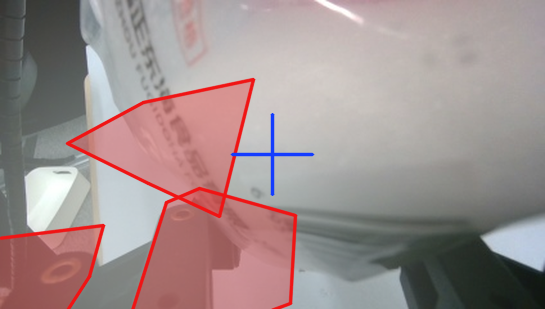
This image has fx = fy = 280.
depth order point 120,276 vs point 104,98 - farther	point 104,98
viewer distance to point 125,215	16.9 cm
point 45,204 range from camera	91.1 cm
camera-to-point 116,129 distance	21.8 cm
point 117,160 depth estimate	19.8 cm
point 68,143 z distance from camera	114.7 cm
